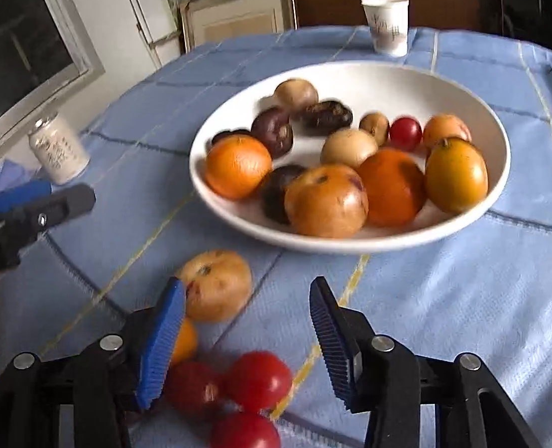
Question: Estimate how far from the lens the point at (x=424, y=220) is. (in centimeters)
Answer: About 16.5 cm

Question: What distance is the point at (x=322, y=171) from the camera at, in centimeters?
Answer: About 16.1 cm

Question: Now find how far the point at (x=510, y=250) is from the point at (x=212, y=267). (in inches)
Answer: About 7.4 in

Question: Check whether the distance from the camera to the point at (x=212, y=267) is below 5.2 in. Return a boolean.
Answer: False

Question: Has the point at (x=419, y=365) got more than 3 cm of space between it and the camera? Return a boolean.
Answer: True

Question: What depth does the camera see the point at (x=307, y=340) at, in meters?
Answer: About 0.159 m

